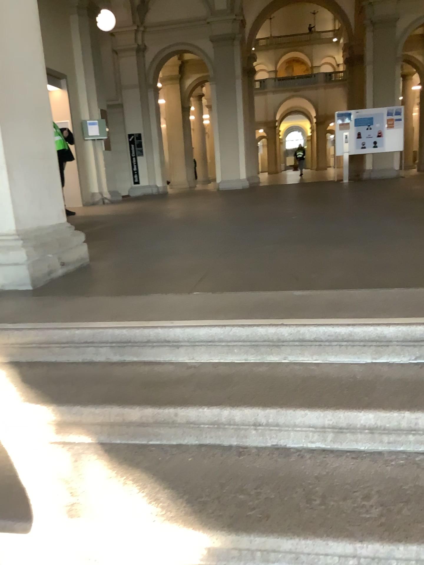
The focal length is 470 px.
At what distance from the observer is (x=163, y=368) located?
1666 mm

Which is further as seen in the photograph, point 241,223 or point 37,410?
point 241,223

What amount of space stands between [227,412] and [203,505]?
262mm

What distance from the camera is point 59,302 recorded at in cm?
206

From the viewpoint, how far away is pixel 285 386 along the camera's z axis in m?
1.48

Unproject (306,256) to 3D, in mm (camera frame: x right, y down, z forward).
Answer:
(551, -116, 2705)

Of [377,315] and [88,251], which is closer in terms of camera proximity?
[377,315]

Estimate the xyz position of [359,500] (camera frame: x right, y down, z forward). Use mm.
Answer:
(373, 562, 1179)

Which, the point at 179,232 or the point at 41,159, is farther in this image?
the point at 179,232

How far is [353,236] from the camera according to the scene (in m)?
3.32

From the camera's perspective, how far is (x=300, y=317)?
1.64 meters

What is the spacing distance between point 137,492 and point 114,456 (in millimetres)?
186

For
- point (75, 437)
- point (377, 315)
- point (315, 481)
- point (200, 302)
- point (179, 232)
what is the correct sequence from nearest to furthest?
point (315, 481) → point (75, 437) → point (377, 315) → point (200, 302) → point (179, 232)

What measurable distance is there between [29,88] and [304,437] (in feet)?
7.39

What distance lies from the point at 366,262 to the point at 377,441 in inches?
50.6

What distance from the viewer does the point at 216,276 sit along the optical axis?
235 centimetres

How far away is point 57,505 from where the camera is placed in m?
1.25

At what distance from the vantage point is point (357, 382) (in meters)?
1.47

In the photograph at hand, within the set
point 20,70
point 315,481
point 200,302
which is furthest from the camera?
point 20,70

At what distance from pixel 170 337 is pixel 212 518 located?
68 cm

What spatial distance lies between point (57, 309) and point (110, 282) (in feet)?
1.57

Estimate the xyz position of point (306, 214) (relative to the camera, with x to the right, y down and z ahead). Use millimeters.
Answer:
(955, -620, 4691)

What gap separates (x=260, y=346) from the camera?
1.65 m
